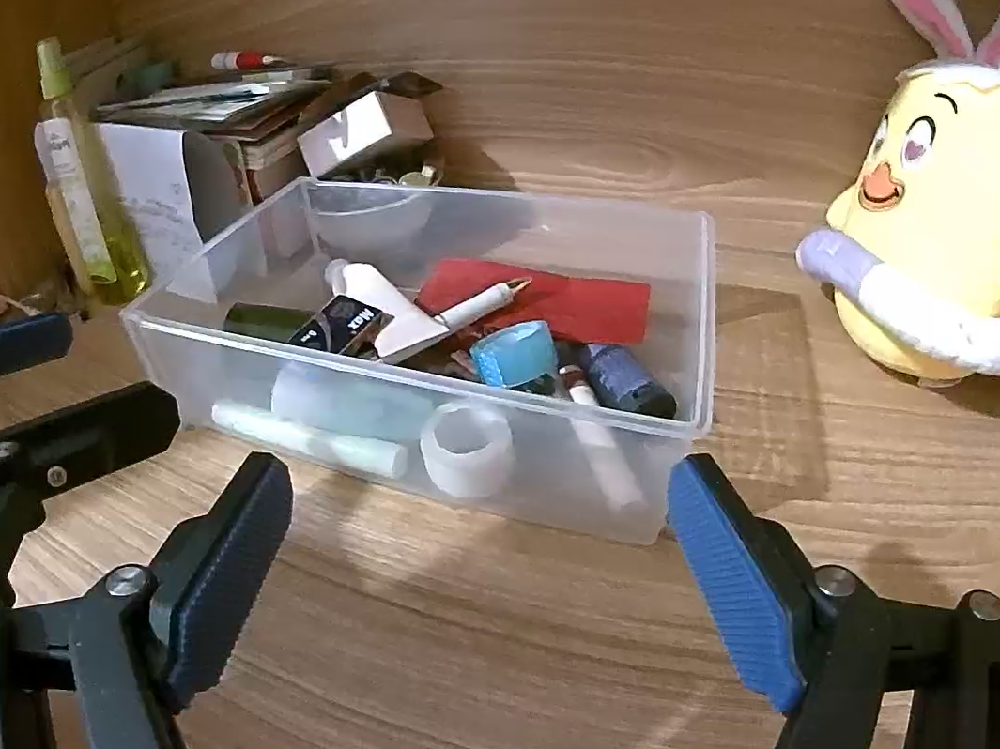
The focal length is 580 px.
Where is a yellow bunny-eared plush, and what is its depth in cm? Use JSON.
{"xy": [959, 192], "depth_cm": 19.5}
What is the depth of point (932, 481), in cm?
20.9
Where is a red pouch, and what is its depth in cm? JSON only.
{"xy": [583, 307], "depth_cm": 30.2}
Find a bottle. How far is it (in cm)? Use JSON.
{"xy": [77, 172], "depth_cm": 34.5}
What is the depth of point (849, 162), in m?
0.333
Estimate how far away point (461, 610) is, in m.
0.198
